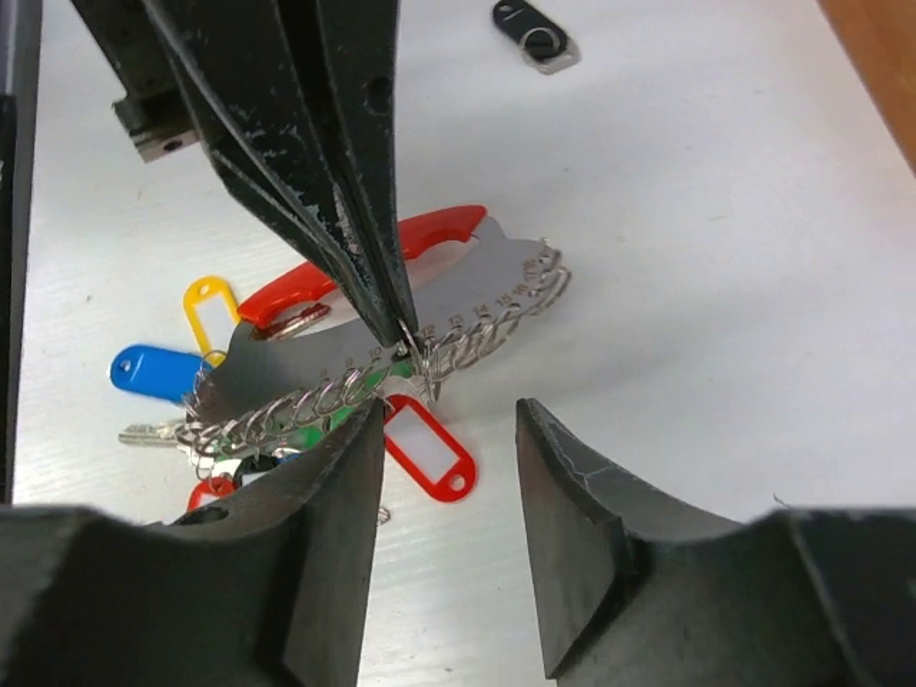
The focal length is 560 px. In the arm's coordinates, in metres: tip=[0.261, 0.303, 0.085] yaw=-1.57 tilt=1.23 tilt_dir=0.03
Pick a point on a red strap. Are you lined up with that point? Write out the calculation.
Red strap: at (304, 285)
Where the gripper would land, going straight down: (468, 451)
Error right in the image ≈ -0.069 m
Error up in the image ≈ 0.070 m
Image right, in the arm's axes = (cos(yaw), sin(yaw)) = (cos(-1.57), sin(-1.57)) = (0.001, -1.000)
Image up, in the arm's axes = (-sin(yaw), cos(yaw)) = (1.000, 0.001)
Move = error right · image right + error up · image up = -0.069 · (0.001, -1.000) + 0.070 · (1.000, 0.001) = (0.070, 0.069) m
Goal = tip + move = (0.261, 0.303) + (0.070, 0.069) = (0.331, 0.372) m
Length of the move = √(0.070² + 0.069²) = 0.098 m
Lined up (within 0.02 m)? 0.098 ≥ 0.02, so no
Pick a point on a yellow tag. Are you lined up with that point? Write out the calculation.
Yellow tag: at (208, 286)
Where the gripper would land, going straight down: (468, 451)
Error right in the image ≈ -0.121 m
Error up in the image ≈ 0.078 m
Image right, in the arm's axes = (cos(yaw), sin(yaw)) = (cos(-1.57), sin(-1.57)) = (0.001, -1.000)
Image up, in the arm's axes = (-sin(yaw), cos(yaw)) = (1.000, 0.001)
Move = error right · image right + error up · image up = -0.121 · (0.001, -1.000) + 0.078 · (1.000, 0.001) = (0.078, 0.121) m
Goal = tip + move = (0.261, 0.303) + (0.078, 0.121) = (0.339, 0.424) m
Length of the move = √(0.078² + 0.121²) = 0.144 m
Lined up (within 0.02 m)? 0.144 ≥ 0.02, so no
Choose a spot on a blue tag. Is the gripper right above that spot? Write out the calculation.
Blue tag: at (148, 371)
Where the gripper would land, going straight down: (468, 451)
Error right in the image ≈ -0.141 m
Error up in the image ≈ 0.036 m
Image right, in the arm's axes = (cos(yaw), sin(yaw)) = (cos(-1.57), sin(-1.57)) = (0.001, -1.000)
Image up, in the arm's axes = (-sin(yaw), cos(yaw)) = (1.000, 0.001)
Move = error right · image right + error up · image up = -0.141 · (0.001, -1.000) + 0.036 · (1.000, 0.001) = (0.036, 0.141) m
Goal = tip + move = (0.261, 0.303) + (0.036, 0.141) = (0.297, 0.444) m
Length of the move = √(0.036² + 0.141²) = 0.146 m
Lined up (within 0.02 m)? 0.146 ≥ 0.02, so no
